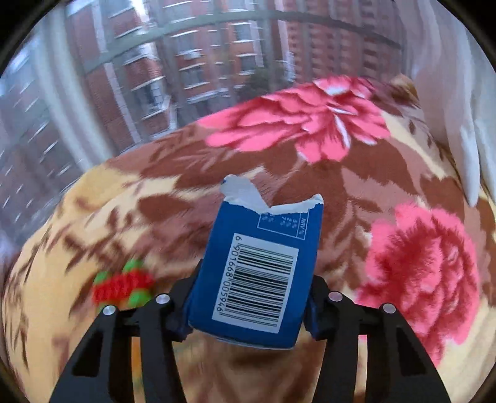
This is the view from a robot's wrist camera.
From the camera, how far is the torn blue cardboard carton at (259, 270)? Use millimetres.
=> Depth: 76mm.
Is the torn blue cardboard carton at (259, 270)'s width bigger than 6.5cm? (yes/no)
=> no
